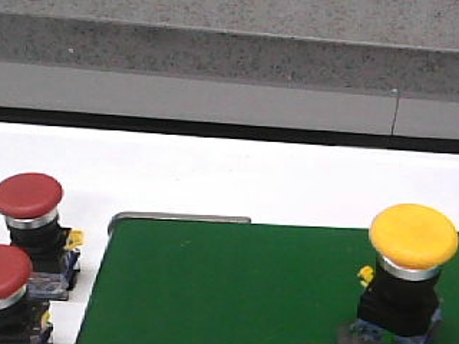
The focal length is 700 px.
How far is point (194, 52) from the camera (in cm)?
53.9
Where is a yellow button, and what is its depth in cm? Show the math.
Location: (413, 235)
Opposite edges: (370, 236), (456, 236)
Size in pixels = 456 − 370 = 86 px
Real size ≈ 3.6 cm
Depth = focal length × real size ÷ size in pixels = 700 × 3.6 ÷ 86 = 29.3 cm
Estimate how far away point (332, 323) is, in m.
0.355
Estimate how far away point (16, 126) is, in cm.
57.5
